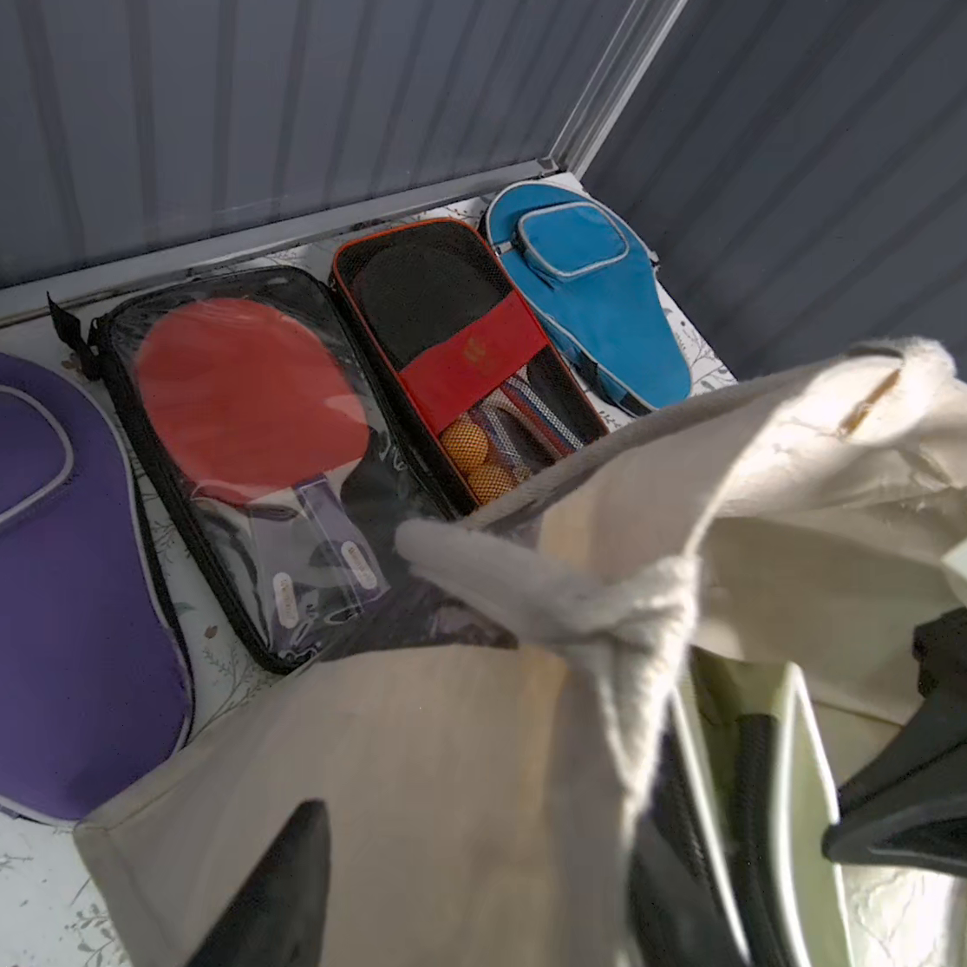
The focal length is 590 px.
Quick one: is the red paddle at pixel (x=250, y=401) leftward of the tool tip? Reply YES or NO. YES
Guess how far the red paddle at pixel (x=250, y=401) is from the lens. 16.2 in
